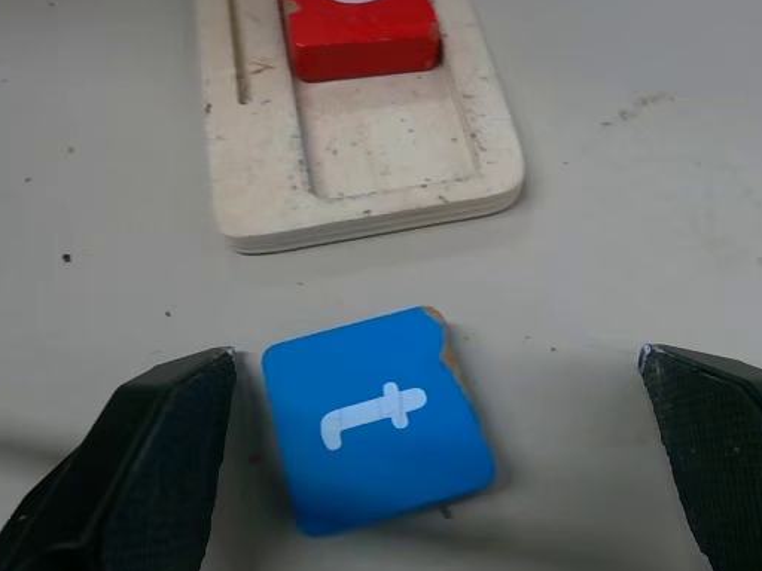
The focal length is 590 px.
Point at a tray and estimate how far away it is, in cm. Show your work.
Position in the image: (363, 194)
Opposite edges: (206, 102), (495, 73)
Size in the image = √((495 − 206)² + (102 − 73)²) = 290 px
Physical size ≈ 6.0 cm
Depth = focal length × physical size ÷ size in the image = 590 × 6.0 ÷ 290 = 12.2 cm
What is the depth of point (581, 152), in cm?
11.8
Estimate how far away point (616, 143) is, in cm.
11.9
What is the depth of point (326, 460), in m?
0.089
